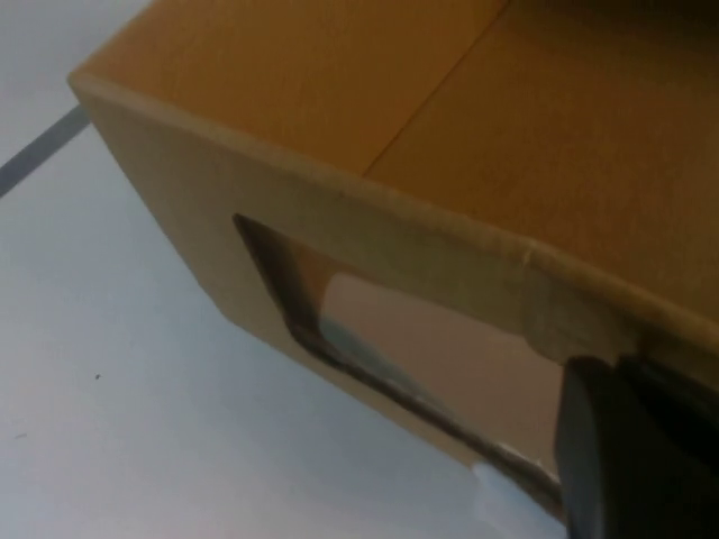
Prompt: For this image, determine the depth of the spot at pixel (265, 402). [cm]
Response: 39.9 cm.

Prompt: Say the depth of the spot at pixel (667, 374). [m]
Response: 0.100 m.

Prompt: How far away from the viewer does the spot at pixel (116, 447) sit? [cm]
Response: 38.4 cm.

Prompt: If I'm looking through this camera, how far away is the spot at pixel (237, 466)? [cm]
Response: 37.2 cm.

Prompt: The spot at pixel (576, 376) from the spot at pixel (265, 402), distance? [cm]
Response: 31.1 cm.

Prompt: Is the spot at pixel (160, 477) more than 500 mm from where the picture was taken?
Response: No.

